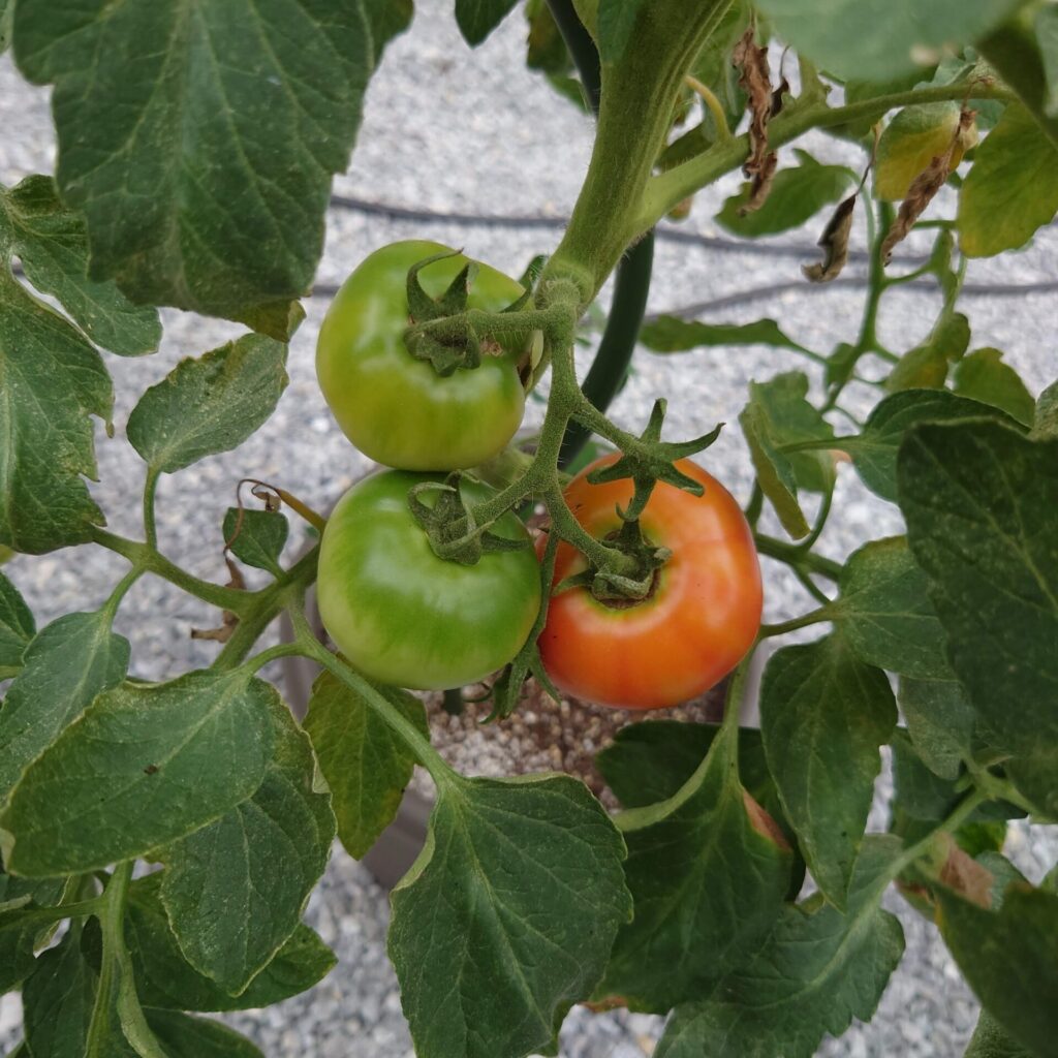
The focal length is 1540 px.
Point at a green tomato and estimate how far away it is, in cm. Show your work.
Pixel: (407, 383)
Endpoints: (363, 262), (467, 466)
Apparent size = √((467 - 363)² + (466 - 262)²) = 229 px
True size ≈ 6.3 cm
Depth = focal length · true size / apparent size = 1540 · 6.3 / 229 = 42.4 cm
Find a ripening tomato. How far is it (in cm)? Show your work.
Pixel: (674, 609)
Endpoints: (598, 702), (722, 486)
Apparent size = √((722 - 598)² + (702 - 486)²) = 249 px
True size ≈ 7.8 cm
Depth = focal length · true size / apparent size = 1540 · 7.8 / 249 = 48.2 cm
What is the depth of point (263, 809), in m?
0.437
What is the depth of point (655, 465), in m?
0.425
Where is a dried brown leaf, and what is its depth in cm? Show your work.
Pixel: (757, 116)
Endpoints: (751, 23), (759, 207)
Apparent size = √((759 - 751)² + (207 - 23)²) = 184 px
True size ≈ 5.6 cm
Depth = focal length · true size / apparent size = 1540 · 5.6 / 184 = 46.9 cm
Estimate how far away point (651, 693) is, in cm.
48.2
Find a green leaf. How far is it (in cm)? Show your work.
Pixel: (252, 868)
Endpoints: (204, 971), (307, 737)
Apparent size = √((307 - 204)² + (971 - 737)²) = 256 px
True size ≈ 7.2 cm
Depth = focal length · true size / apparent size = 1540 · 7.2 / 256 = 43.3 cm
